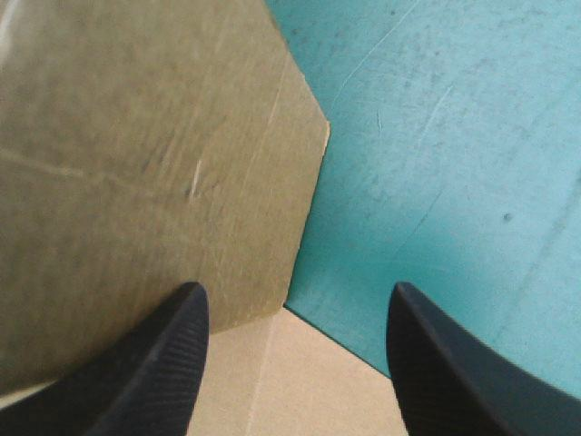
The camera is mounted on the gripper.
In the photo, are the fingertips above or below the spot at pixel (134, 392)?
above
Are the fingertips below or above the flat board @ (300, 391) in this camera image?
above
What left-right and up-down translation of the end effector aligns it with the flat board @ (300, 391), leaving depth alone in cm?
right by 0.4 cm, down by 10.4 cm
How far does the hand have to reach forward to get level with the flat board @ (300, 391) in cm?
8.0 cm
